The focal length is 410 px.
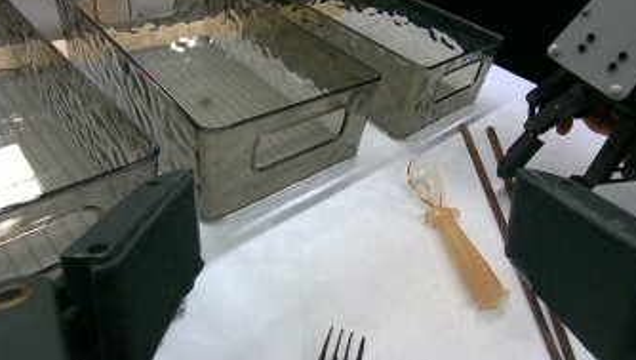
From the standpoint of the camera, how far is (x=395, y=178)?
0.34m

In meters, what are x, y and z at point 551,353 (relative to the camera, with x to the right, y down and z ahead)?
(0.136, 0.101, 0.243)

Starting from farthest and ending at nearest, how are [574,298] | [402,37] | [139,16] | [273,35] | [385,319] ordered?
[402,37], [139,16], [273,35], [385,319], [574,298]

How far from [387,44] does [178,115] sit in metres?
0.35

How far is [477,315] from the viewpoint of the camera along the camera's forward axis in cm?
25.6

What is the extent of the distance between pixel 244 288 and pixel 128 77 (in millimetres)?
166

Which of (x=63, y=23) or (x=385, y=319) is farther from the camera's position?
(x=63, y=23)

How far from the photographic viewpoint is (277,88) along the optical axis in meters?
0.41

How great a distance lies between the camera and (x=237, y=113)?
14.60 inches

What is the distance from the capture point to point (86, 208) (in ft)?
0.62

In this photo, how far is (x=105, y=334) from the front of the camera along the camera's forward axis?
6.6 cm

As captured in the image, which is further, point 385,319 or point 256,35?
point 256,35

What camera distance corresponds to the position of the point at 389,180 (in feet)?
1.11

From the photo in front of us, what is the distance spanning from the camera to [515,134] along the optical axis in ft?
1.41

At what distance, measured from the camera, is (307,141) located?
357 millimetres

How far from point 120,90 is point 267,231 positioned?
0.15 metres

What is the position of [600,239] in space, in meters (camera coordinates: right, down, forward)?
(0.049, 0.010, 0.071)

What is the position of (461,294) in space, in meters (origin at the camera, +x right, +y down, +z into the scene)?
(0.092, 0.073, 0.266)

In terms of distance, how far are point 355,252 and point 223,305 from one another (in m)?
0.09

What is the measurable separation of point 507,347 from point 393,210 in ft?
0.38

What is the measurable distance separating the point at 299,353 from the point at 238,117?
0.22 meters

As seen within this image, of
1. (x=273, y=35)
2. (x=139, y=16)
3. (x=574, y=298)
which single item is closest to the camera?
(x=574, y=298)
